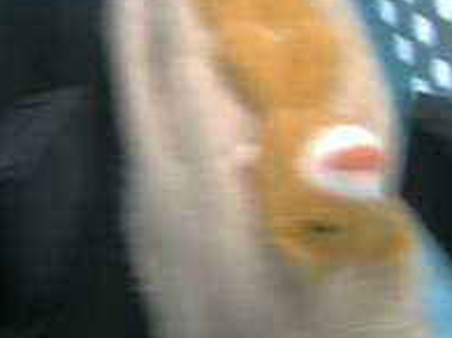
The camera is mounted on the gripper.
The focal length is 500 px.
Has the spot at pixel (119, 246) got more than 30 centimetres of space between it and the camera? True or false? False
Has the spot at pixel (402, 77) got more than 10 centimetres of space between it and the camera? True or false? True
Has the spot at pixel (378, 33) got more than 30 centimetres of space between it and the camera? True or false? False
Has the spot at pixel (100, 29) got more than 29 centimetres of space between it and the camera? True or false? False
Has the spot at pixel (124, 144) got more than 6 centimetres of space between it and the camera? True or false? True
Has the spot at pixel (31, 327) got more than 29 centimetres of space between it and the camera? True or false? False
